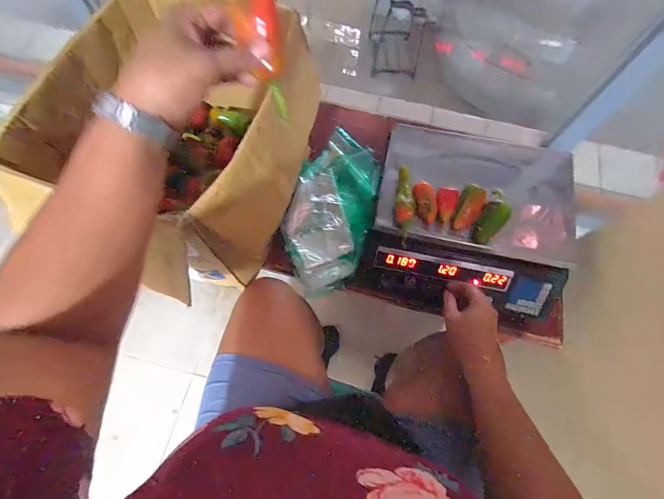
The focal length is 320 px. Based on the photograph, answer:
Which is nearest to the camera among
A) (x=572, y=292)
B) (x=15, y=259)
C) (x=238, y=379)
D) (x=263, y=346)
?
(x=15, y=259)

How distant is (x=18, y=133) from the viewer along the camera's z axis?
0.40 m

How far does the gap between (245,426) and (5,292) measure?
20.6cm

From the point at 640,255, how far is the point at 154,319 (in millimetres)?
748

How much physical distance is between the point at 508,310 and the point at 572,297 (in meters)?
0.12

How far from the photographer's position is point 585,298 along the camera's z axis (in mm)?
562

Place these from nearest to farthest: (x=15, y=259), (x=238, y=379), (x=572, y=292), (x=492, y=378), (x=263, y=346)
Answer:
(x=15, y=259) < (x=492, y=378) < (x=238, y=379) < (x=263, y=346) < (x=572, y=292)

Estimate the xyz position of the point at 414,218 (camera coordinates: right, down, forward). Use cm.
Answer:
(14.4, -5.4, 55.9)

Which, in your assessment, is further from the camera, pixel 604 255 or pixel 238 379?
pixel 604 255

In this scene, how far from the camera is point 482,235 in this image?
545mm

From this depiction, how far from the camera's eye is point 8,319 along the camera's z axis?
0.24 metres

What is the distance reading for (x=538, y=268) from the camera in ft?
1.77

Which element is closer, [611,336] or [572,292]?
[611,336]

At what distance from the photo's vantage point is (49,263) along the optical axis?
250mm

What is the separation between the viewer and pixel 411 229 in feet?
1.84

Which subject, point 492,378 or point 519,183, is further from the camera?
point 519,183

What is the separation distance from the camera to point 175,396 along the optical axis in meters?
0.52

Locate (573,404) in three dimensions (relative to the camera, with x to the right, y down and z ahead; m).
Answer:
(0.403, 0.258, 0.534)

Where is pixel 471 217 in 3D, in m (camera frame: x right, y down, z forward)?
(0.235, -0.053, 0.542)

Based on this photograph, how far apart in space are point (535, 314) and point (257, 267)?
50.9 centimetres

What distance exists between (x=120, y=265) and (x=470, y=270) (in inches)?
20.39

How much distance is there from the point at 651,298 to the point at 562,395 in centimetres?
21.5

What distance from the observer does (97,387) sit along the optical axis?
275 millimetres
